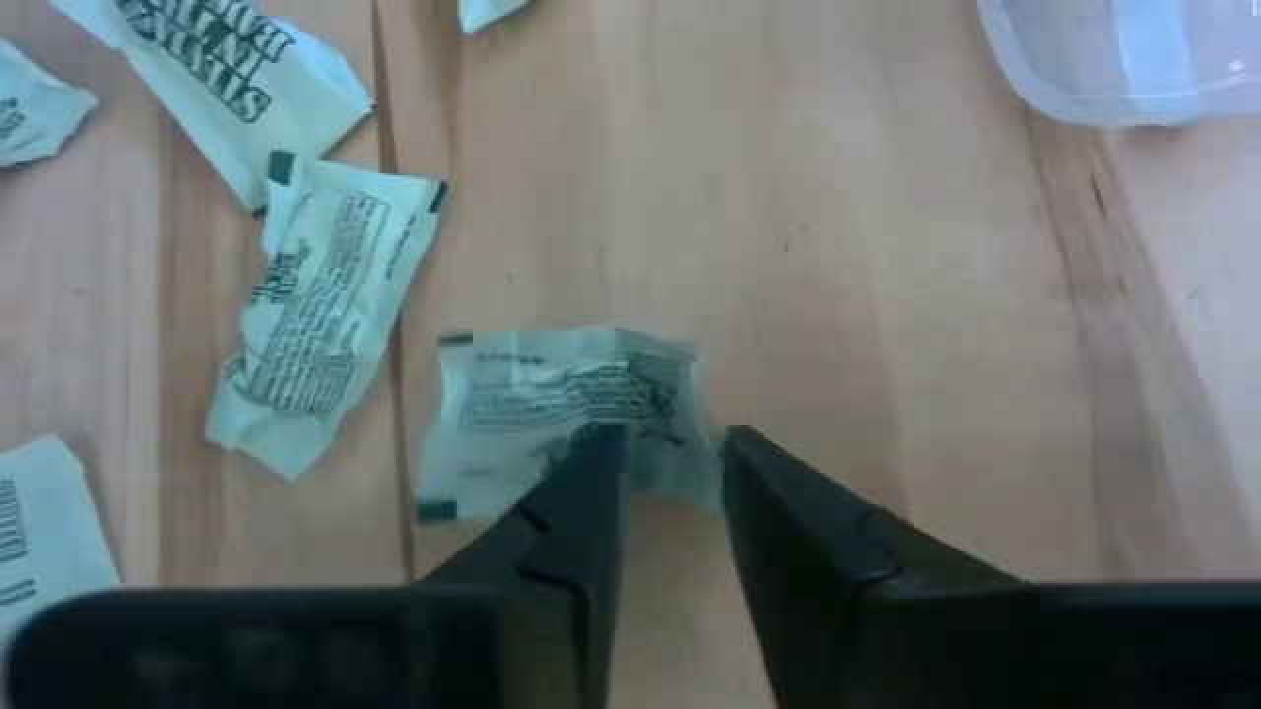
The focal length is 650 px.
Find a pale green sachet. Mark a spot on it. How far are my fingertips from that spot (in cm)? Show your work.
Where the fingertips would meet: pixel (686, 459), depth ≈ 10.9 cm
Pale green sachet: pixel (540, 383), depth ≈ 10.6 cm
Ahead = object depth − fingertip depth = 10.6 − 10.9 = -0.3 cm
Right of the fingertips ≈ -2.4 cm
Down from the fingertips ≈ -1.3 cm
Total distance = √(ahead² + right² + down²) = √((-0.3)² + (-2.4)² + (-1.3)²) = 2.7 cm
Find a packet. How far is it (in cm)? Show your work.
Pixel: (351, 217)
Edge pixels: (285, 476), (360, 170)
Span in pixels = √((360 − 285)² + (476 − 170)²) = 315 px
Physical span ≈ 5.5 cm
Depth = focal length × physical span ÷ span in pixels = 650 × 5.5 ÷ 315 = 11.3 cm
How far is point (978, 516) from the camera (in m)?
0.107
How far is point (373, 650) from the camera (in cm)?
3.4
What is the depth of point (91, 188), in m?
0.123
